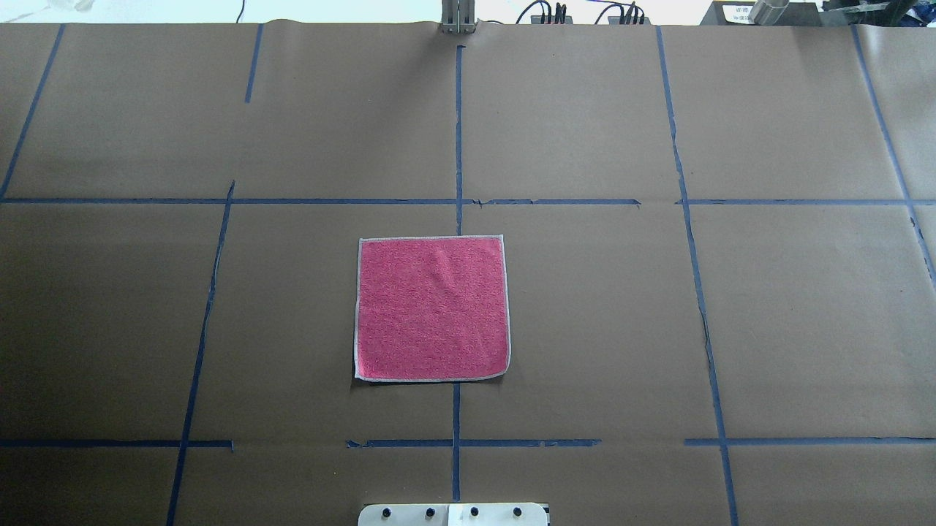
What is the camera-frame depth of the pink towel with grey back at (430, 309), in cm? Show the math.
Real size ≈ 23.9 cm
Opposite edges: (429, 237), (432, 381)
Size in the image = sqrt((432 - 429)^2 + (381 - 237)^2) = 144 px
Focal length ≈ 510 px
Depth = focal length * real size / size in the image = 510 * 23.9 / 144 = 84.6 cm
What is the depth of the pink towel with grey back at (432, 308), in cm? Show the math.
Real size ≈ 24.7 cm
Opposite edges: (355, 310), (508, 306)
Size in the image = sqrt((508 - 355)^2 + (310 - 306)^2) = 153 px
Depth = focal length * real size / size in the image = 510 * 24.7 / 153 = 82.3 cm
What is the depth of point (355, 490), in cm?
73.2
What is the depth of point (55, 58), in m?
0.991
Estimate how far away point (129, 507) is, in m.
0.717
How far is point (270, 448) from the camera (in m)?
0.752
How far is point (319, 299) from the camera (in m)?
0.828
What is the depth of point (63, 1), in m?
1.185
